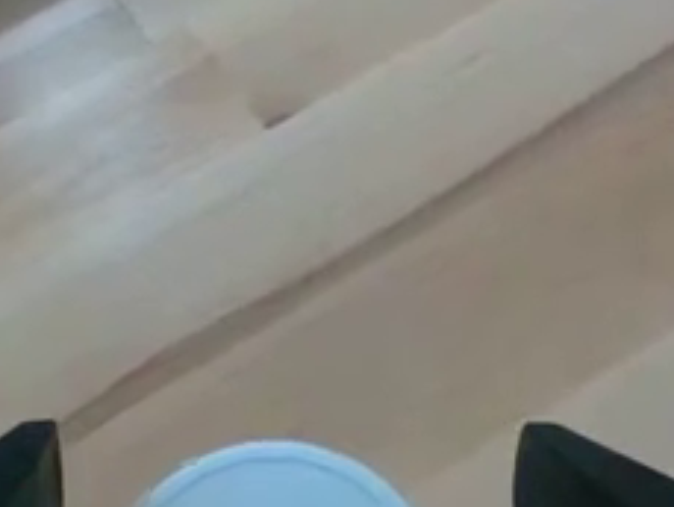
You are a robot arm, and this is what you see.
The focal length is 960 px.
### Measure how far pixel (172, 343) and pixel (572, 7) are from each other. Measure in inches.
It comes to 5.2 in.

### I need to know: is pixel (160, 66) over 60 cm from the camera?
No

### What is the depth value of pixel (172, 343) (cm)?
It's about 20.2 cm away.

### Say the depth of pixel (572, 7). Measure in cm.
Maybe 25.0 cm.

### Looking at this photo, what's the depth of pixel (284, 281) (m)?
Somewhere near 0.209 m.

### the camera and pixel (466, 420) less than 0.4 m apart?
Yes

